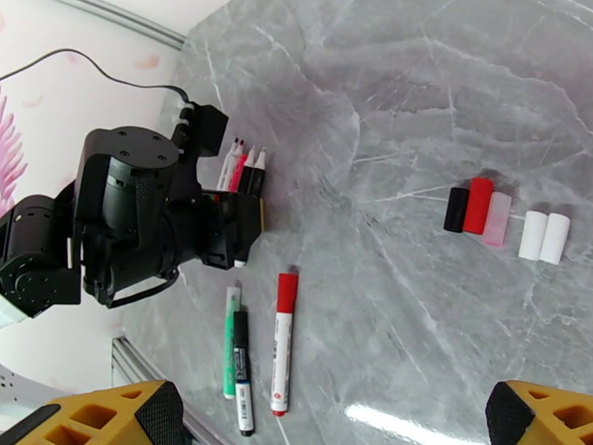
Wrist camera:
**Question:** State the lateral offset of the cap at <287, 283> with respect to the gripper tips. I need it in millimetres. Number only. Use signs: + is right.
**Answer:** -45

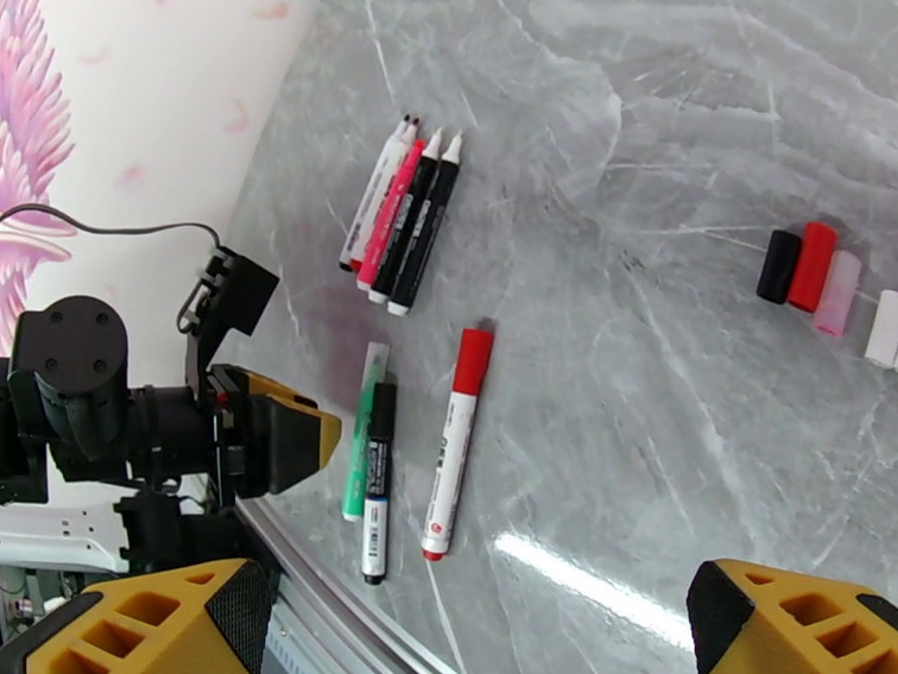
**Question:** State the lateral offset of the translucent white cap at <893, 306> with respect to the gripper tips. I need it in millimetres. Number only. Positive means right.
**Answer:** 172

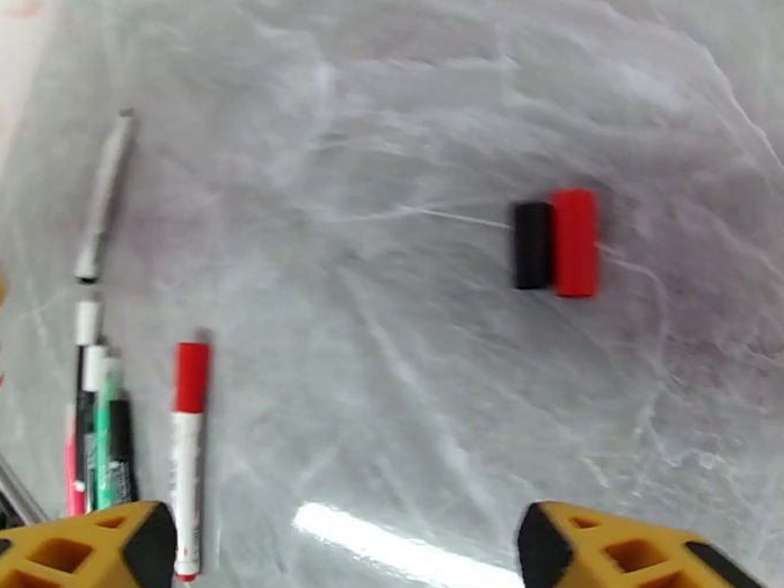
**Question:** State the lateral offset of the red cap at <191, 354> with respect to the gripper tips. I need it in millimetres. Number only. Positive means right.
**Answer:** -84

